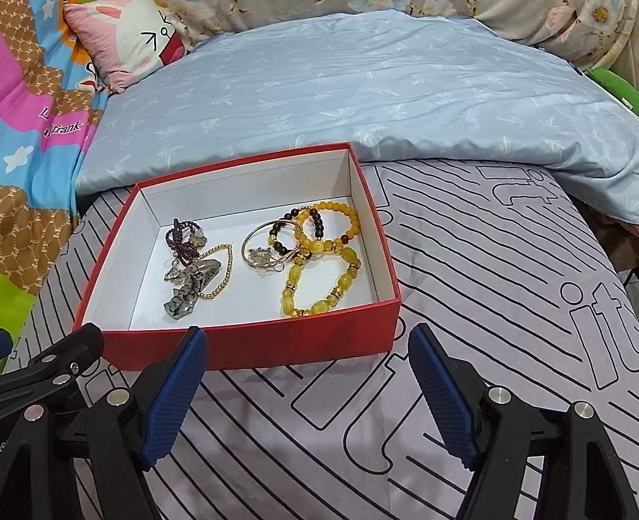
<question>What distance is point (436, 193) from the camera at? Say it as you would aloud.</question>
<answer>Three hundred twenty-nine millimetres</answer>
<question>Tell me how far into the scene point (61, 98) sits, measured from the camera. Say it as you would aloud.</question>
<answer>Four hundred ninety-two millimetres</answer>
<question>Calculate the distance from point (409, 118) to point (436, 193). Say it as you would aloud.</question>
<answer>One hundred twenty-two millimetres</answer>
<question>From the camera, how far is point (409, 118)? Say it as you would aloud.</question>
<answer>Three hundred seventy-nine millimetres</answer>
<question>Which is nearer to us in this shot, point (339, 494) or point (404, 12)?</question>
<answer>Point (339, 494)</answer>
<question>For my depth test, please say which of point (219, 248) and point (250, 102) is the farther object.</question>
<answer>Point (250, 102)</answer>
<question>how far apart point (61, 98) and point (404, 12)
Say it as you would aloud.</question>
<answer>One thousand fifty-two millimetres</answer>
